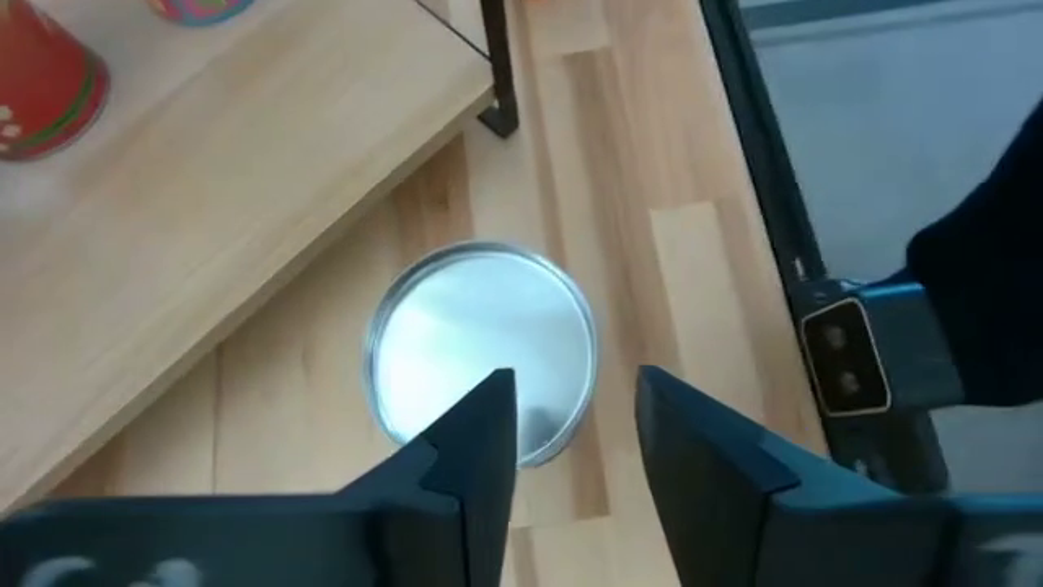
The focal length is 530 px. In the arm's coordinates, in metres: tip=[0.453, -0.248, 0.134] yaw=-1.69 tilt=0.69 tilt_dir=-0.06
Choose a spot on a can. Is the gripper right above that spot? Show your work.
Can: pixel (52, 72)
Where the gripper would land: (571, 412)
Error right in the image ≈ -0.216 m
Error up in the image ≈ 0.147 m
Image right, in the arm's axes = (cos(yaw), sin(yaw)) = (cos(-1.69), sin(-1.69)) = (-0.119, -0.993)
Image up, in the arm's axes = (-sin(yaw), cos(yaw)) = (0.993, -0.119)
Move = error right × image right + error up × image up = -0.216 × (-0.119, -0.993) + 0.147 × (0.993, -0.119) = (0.172, 0.197) m
New position = tip + move = (0.453, -0.248) + (0.172, 0.197) = (0.625, -0.051) m
Distance to move = √(0.172² + 0.197²) = 0.262 m
Lined up (within 0.02 m)? 0.262 ≥ 0.02, so no
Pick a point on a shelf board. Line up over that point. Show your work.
Shelf board: pixel (281, 111)
Where the gripper would land: (571, 412)
Error right in the image ≈ -0.128 m
Error up in the image ≈ 0.144 m
Image right, in the arm's axes = (cos(yaw), sin(yaw)) = (cos(-1.69), sin(-1.69)) = (-0.119, -0.993)
Image up, in the arm's axes = (-sin(yaw), cos(yaw)) = (0.993, -0.119)
Move = error right × image right + error up × image up = -0.128 × (-0.119, -0.993) + 0.144 × (0.993, -0.119) = (0.158, 0.110) m
New position = tip + move = (0.453, -0.248) + (0.158, 0.110) = (0.611, -0.138) m
Distance to move = √(0.158² + 0.110²) = 0.193 m
Lined up before the move (within 0.02 m)? 0.193 ≥ 0.02, so no
